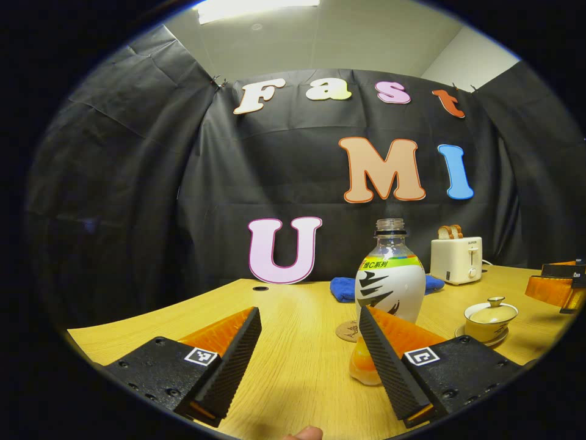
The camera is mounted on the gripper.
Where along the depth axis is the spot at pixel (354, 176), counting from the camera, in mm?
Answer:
I'd estimate 700 mm.
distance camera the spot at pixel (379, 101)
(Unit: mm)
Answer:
708 mm or so.
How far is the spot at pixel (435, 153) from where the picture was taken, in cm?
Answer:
I'd say 63.8 cm.
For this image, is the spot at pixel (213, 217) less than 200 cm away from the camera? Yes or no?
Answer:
yes
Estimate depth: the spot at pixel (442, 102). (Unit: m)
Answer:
I'd estimate 0.634 m.
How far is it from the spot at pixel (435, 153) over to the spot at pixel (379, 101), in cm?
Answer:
approx 39.2 cm
